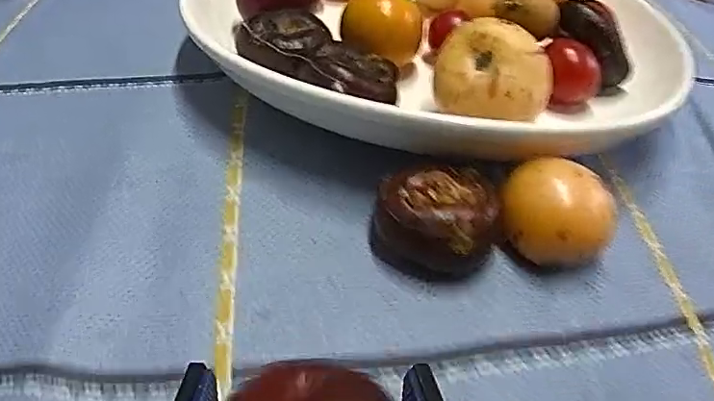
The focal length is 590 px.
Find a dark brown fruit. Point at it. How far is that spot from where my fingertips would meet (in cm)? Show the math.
Where the fingertips would meet: pixel (308, 383), depth ≈ 13.1 cm
Dark brown fruit: pixel (438, 214), depth ≈ 17.9 cm
Ahead = object depth − fingertip depth = 17.9 − 13.1 = 4.8 cm
Right of the fingertips ≈ 4.0 cm
Down from the fingertips ≈ -3.9 cm
Straight-line distance = √(ahead² + right² + down²) = √(4.8² + 4.0² + (-3.9)²) = 7.4 cm
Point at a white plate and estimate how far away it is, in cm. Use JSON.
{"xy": [549, 137], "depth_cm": 18.3}
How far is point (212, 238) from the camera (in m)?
0.20
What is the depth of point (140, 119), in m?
0.25
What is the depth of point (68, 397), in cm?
15.3
